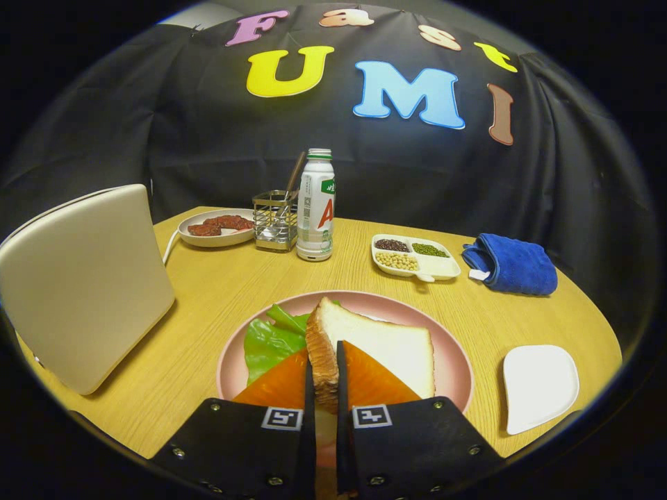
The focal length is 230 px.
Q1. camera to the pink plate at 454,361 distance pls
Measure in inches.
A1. 6.3

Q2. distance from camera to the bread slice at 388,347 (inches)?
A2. 5.8

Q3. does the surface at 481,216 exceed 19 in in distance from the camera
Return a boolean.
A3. True

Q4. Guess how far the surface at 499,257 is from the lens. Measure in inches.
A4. 12.8

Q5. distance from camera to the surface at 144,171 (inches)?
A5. 27.4

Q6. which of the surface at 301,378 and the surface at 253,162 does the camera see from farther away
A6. surface at 253,162

